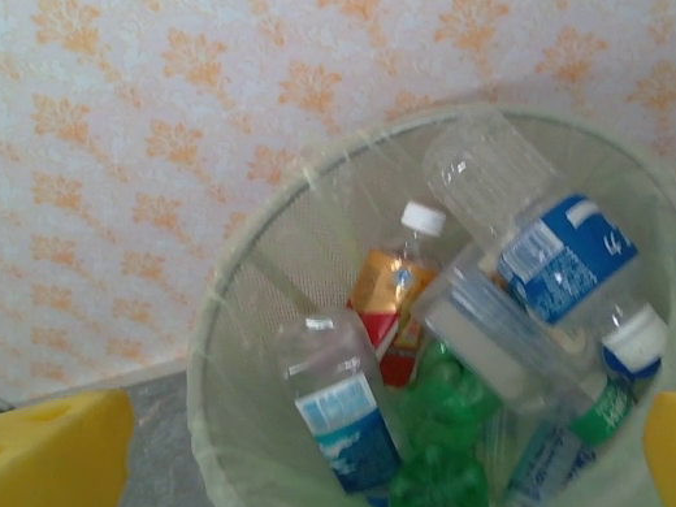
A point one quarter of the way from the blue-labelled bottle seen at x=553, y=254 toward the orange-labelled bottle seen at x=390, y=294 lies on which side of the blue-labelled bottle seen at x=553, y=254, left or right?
left
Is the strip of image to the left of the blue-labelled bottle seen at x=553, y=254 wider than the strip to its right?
yes
